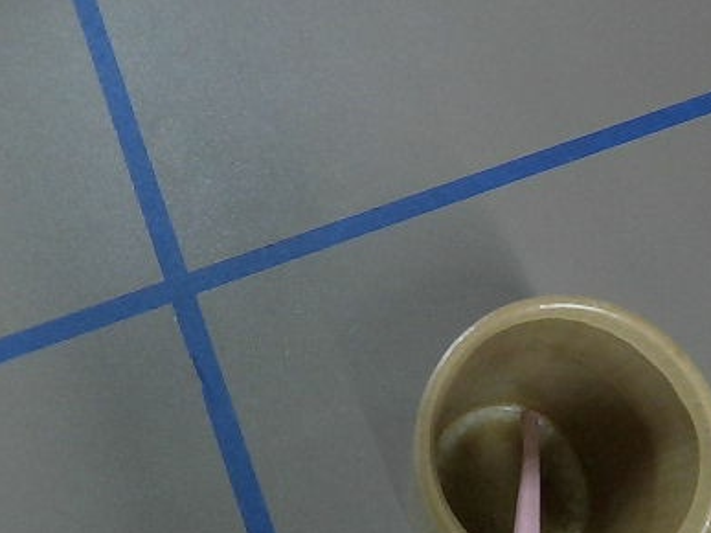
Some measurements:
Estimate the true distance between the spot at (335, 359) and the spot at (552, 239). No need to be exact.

11 cm

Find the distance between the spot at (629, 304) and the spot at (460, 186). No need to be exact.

9 cm

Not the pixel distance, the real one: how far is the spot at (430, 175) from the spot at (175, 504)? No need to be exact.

17 cm

